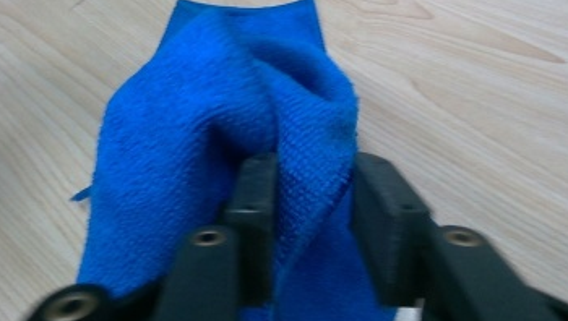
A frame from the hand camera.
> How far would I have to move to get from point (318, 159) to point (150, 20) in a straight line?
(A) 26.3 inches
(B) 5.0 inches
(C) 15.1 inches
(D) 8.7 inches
(D) 8.7 inches
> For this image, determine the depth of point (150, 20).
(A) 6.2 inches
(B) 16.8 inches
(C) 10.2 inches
(C) 10.2 inches
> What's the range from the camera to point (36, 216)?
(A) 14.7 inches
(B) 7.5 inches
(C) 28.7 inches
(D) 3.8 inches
(B) 7.5 inches
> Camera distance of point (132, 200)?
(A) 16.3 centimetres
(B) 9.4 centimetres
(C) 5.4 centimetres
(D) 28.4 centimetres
(B) 9.4 centimetres
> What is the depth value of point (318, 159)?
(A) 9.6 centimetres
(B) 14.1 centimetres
(A) 9.6 centimetres
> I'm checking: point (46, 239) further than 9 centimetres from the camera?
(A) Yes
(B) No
(A) Yes
